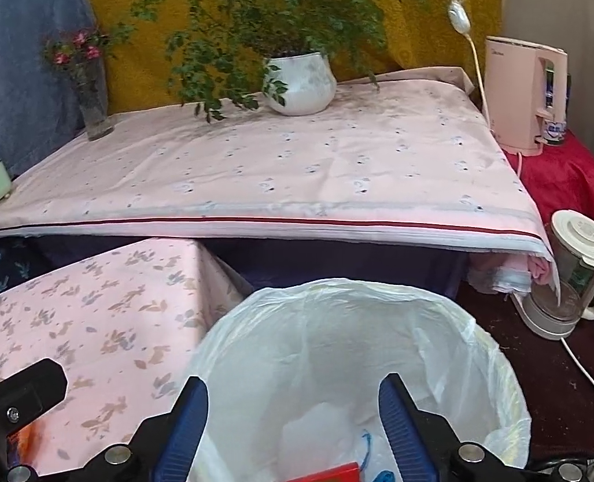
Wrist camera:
distance from camera to the white-lined bin at <350, 427>? No need to be exact. 422 millimetres
Range to point <301, 407>? No need to be exact. 386 millimetres
How far is point <19, 96> to the pink appliance at <523, 91>? No need to be exact. 1429 millimetres
Taking 1000 millimetres as the threshold, is the pink appliance at <523, 91> beyond it from the camera? No
Say the depth of the kettle at <574, 277>. No need to be exact. 503 millimetres
Is the potted plant at <296, 80> further back in the scene than the flower vase at <91, 96>? No
The flower vase at <91, 96> is how far from the white-lined bin at <350, 427>? No need to be exact. 1238 millimetres
Would point <515, 56> be more than 1000 millimetres from the camera in this shot? No
